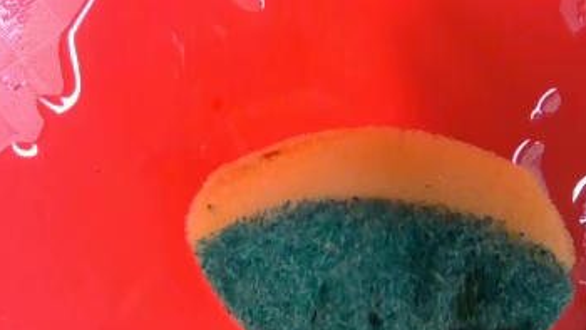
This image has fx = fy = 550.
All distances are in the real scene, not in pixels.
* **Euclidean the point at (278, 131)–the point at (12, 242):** 3 inches.
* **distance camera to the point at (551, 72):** 6 inches.
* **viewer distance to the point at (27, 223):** 6 inches.
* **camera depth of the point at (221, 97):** 6 inches.
